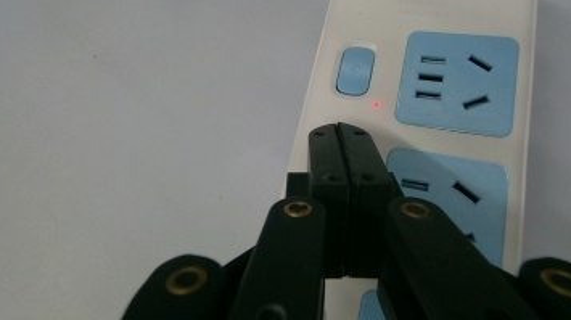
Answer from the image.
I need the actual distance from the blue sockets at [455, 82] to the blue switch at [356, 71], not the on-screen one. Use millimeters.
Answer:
32 millimeters
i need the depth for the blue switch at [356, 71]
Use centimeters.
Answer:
12.0 centimeters
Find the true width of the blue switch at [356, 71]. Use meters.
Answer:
0.010 meters
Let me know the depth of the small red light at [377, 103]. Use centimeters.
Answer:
11.4 centimeters
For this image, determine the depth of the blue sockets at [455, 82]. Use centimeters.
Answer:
11.0 centimeters
